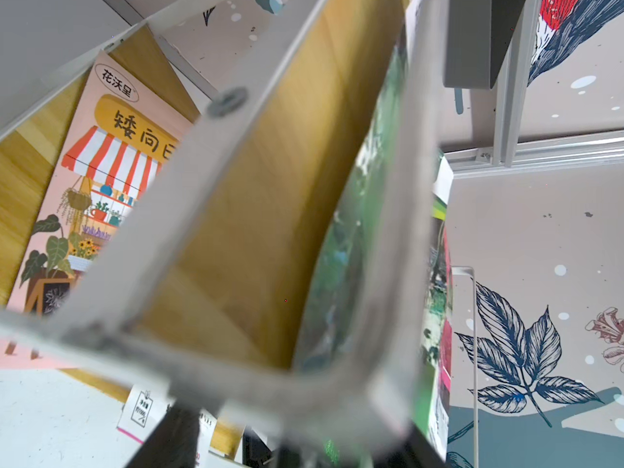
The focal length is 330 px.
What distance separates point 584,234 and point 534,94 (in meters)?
0.235

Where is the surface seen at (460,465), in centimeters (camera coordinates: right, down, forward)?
(24.3, 35.9, 57.7)

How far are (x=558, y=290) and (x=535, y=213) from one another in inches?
5.08

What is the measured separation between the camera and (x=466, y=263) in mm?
648

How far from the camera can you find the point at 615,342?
1.750ft

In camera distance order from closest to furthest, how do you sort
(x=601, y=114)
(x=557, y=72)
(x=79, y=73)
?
1. (x=79, y=73)
2. (x=557, y=72)
3. (x=601, y=114)

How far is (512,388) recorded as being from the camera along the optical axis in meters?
0.572

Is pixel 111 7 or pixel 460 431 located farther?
pixel 460 431

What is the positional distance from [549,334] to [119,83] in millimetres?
673

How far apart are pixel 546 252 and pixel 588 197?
0.111m

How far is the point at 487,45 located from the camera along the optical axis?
0.766 feet

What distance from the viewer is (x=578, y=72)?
1.600 ft

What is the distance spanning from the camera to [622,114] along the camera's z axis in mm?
548

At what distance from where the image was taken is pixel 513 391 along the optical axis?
1.871ft

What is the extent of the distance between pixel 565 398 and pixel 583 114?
41.9 centimetres

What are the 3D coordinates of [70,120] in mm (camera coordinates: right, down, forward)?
(-140, -62, 176)

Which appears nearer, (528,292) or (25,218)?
(25,218)

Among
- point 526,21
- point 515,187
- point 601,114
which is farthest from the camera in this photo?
point 515,187

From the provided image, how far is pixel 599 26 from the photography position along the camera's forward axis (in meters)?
0.424

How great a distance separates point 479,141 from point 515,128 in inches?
6.20

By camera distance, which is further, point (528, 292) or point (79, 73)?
point (528, 292)

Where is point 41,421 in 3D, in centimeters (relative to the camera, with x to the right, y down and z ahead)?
(-25.9, 16.8, 29.6)

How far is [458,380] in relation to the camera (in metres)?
0.606
